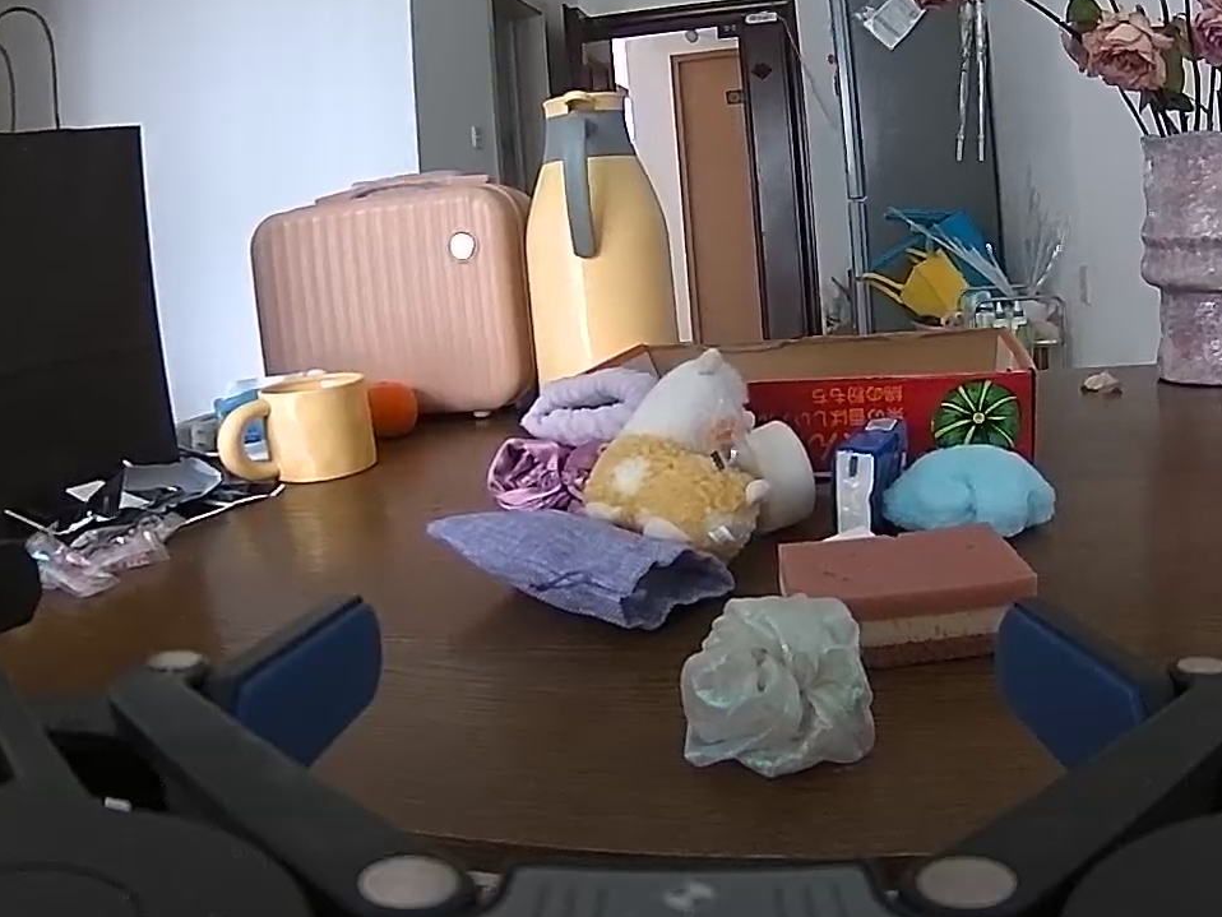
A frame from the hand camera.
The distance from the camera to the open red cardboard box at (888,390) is 60.4 cm.
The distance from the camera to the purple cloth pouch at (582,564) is 42.3 cm.
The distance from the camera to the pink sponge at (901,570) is 37.9 cm.
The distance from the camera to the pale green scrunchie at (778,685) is 28.0 cm.
